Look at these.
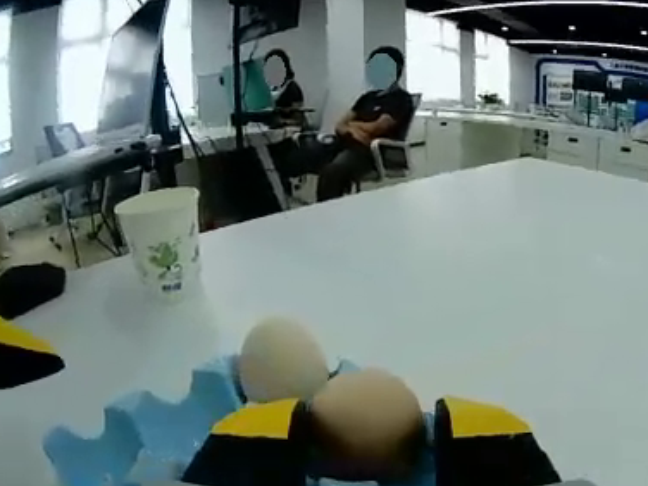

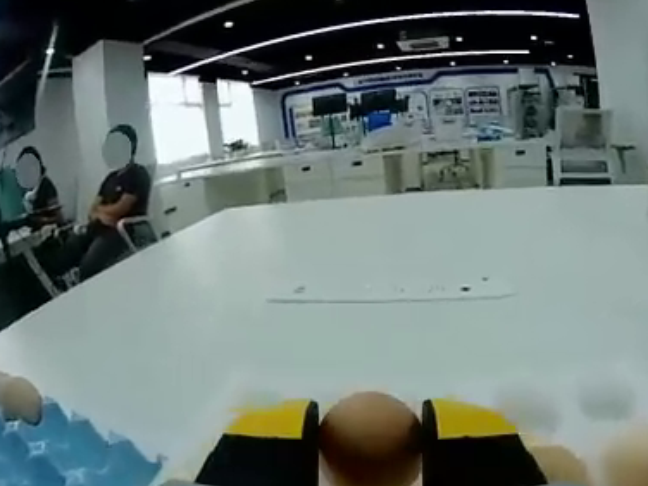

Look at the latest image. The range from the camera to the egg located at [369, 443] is 95 mm.
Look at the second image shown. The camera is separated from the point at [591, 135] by 2180 mm.
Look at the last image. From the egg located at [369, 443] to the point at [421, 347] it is 229 mm.
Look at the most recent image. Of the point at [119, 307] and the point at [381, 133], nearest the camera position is the point at [119, 307].
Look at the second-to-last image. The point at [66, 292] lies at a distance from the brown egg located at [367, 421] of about 355 mm.
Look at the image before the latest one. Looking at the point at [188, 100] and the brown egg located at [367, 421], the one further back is the point at [188, 100].
